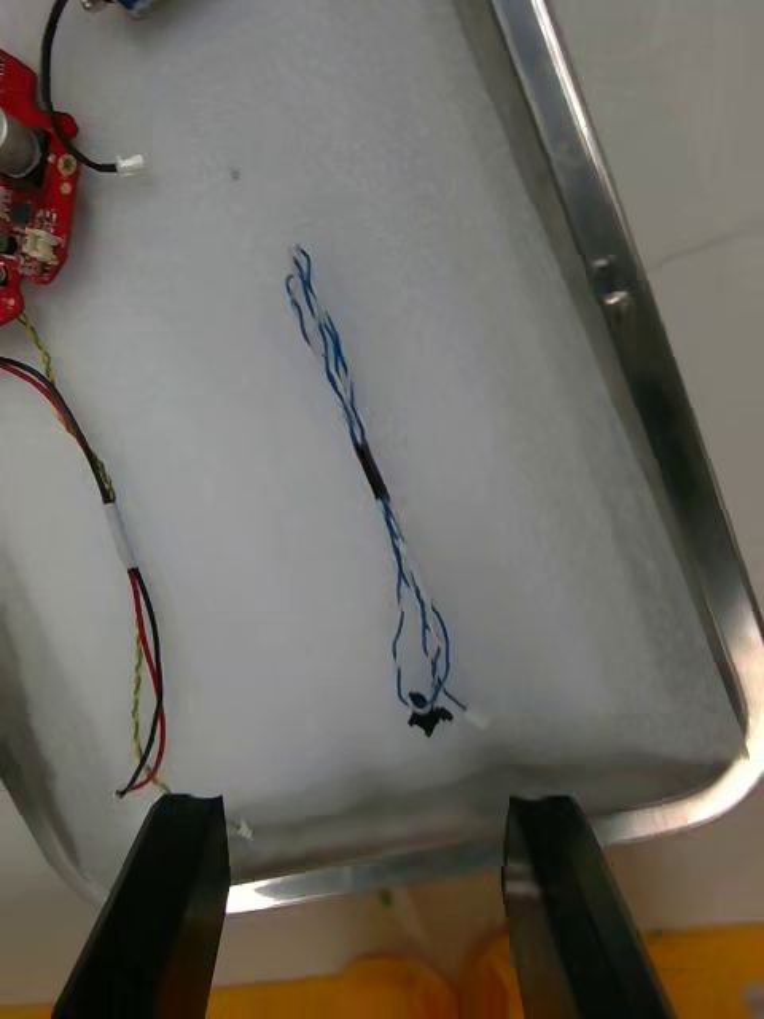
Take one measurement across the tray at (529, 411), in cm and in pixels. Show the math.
Physical size ≈ 17.8 cm
Edges: (119, 495), (664, 335)
Size in pixels = √((664 - 119)² + (495 - 335)²) = 568 px
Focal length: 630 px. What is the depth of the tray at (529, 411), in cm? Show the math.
Depth = focal length · physical size / size in pixels = 630 · 17.8 / 568 = 19.7 cm
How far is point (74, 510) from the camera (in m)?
0.226
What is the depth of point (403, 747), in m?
0.217
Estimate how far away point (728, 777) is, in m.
0.168
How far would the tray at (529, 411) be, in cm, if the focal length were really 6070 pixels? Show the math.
Depth = focal length · physical size / size in pixels = 6070 · 17.8 / 568 = 190.2 cm
